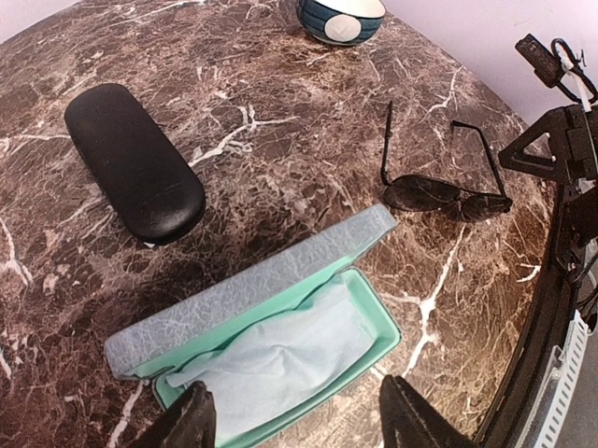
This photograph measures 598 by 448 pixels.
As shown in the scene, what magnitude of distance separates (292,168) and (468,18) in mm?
458

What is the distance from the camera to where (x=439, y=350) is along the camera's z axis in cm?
22.8

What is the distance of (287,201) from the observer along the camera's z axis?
0.25m

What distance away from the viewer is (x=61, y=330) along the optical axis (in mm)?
173

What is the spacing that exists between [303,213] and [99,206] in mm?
161

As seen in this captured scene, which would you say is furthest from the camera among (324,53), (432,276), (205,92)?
(324,53)

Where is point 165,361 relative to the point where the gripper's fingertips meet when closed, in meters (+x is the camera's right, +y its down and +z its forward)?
(-0.061, 0.010, 0.041)

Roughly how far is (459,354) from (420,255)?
93 millimetres

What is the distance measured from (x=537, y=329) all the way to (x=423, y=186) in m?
0.21

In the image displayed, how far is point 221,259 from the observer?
0.22 meters

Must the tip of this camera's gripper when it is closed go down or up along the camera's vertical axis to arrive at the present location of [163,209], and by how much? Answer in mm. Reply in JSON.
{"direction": "up", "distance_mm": 64}

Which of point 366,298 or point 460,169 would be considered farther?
point 460,169

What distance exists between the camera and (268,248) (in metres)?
0.23

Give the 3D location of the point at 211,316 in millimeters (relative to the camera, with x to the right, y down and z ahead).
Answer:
(-32, 37, 124)

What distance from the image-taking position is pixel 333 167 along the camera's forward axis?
0.28m

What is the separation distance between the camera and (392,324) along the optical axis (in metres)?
0.21

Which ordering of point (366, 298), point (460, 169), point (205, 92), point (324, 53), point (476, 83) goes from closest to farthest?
point (366, 298) → point (205, 92) → point (460, 169) → point (324, 53) → point (476, 83)

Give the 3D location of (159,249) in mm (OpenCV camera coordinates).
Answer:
(-94, 17, 215)

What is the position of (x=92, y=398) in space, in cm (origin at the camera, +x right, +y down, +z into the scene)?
(-13.0, 11.3, 16.1)

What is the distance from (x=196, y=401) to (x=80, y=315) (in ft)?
0.52

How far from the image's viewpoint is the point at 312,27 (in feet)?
1.08

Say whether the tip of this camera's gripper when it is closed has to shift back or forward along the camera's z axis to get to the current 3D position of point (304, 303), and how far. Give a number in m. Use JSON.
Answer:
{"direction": "forward", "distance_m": 0.107}

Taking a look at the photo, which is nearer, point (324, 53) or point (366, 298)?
point (366, 298)

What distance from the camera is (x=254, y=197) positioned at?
249mm

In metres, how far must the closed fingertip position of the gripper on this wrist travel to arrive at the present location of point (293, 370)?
0.11

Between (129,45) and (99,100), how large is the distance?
13.6cm
